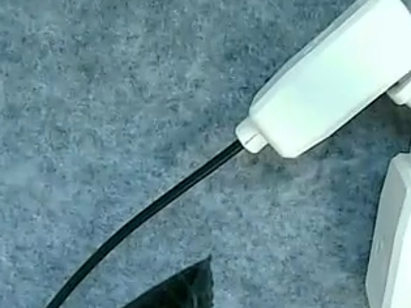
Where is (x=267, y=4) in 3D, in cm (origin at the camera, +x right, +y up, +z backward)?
(1.9, 4.6, -18.8)

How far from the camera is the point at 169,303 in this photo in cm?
11.7

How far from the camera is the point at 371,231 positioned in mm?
192

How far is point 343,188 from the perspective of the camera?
7.54 inches

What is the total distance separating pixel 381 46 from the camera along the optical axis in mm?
153

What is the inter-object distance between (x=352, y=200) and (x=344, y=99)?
1.83 inches

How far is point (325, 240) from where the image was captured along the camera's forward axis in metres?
0.195

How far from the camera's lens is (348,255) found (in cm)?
19.4

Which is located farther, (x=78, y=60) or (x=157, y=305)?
(x=78, y=60)

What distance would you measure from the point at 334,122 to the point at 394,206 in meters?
0.030

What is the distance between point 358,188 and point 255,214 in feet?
0.116

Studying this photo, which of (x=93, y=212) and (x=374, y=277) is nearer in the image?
(x=374, y=277)

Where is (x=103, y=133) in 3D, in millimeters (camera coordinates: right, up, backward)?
(-34, 7, -204)

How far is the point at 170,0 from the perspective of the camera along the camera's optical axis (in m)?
0.193

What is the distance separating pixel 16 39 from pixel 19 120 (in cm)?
2.7

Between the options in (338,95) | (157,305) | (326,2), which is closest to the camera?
(157,305)

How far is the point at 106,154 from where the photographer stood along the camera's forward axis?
0.671ft

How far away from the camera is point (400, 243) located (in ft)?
0.509

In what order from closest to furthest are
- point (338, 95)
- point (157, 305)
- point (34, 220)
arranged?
point (157, 305), point (338, 95), point (34, 220)

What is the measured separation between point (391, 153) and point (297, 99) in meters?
0.046

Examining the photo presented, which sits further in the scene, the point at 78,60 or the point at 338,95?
the point at 78,60

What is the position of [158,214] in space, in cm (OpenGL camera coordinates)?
(-1.6, -2.1, -20.4)

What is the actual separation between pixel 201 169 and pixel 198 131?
14mm
